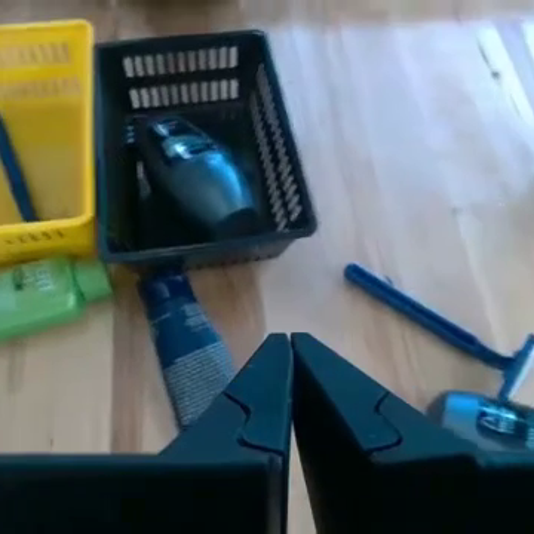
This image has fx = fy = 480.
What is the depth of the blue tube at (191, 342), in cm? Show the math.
True size ≈ 3.3 cm
Opposite edges: (158, 352), (219, 334)
Size in the image = √((219 − 158)² + (352 − 334)²) = 64 px
Distance from the camera = focal length × true size ÷ size in the image = 480 × 3.3 ÷ 64 = 24.8 cm
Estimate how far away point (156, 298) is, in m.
0.259
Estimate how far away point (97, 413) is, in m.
0.255
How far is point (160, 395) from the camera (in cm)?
26.1
